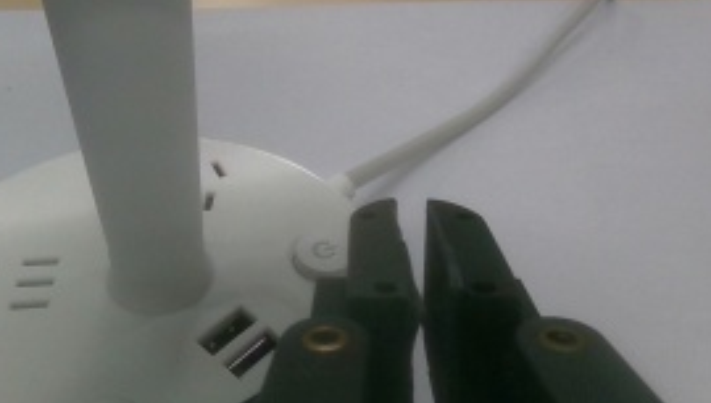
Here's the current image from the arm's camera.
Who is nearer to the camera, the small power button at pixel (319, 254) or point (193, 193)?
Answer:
point (193, 193)
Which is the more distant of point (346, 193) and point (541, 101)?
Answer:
point (541, 101)
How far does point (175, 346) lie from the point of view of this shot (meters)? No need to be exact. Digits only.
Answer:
0.12
